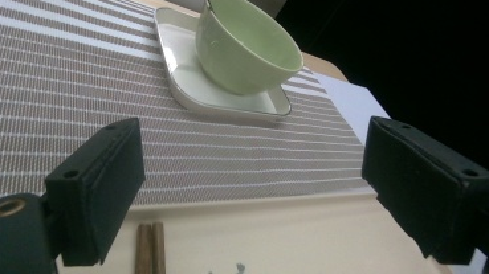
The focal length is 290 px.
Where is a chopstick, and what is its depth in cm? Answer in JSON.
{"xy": [150, 242], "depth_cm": 16.3}
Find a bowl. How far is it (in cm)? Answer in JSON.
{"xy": [247, 50], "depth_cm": 24.9}
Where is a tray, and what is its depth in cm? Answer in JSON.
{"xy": [199, 94], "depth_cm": 28.2}
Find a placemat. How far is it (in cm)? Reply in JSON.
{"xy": [54, 66], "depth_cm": 21.6}
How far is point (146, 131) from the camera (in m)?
0.223
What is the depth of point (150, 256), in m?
0.158
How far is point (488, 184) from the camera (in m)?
0.062
